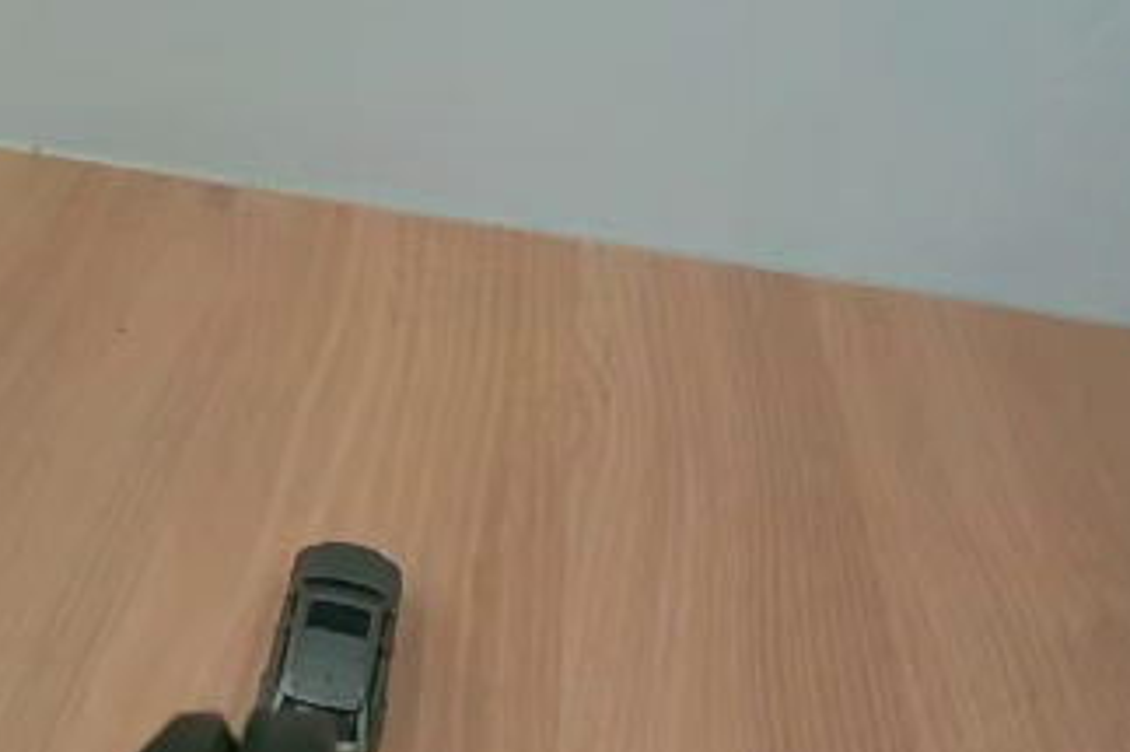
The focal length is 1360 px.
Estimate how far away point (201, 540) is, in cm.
34.1
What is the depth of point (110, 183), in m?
0.483
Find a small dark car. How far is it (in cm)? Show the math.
Location: (341, 603)
Endpoints: (278, 638), (386, 665)
Size in the image = √((386 − 278)² + (665 − 638)²) = 111 px
Actual size ≈ 2.4 cm
Depth = focal length × actual size / size in the image = 1360 × 2.4 / 111 = 29.4 cm
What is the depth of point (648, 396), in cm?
41.3
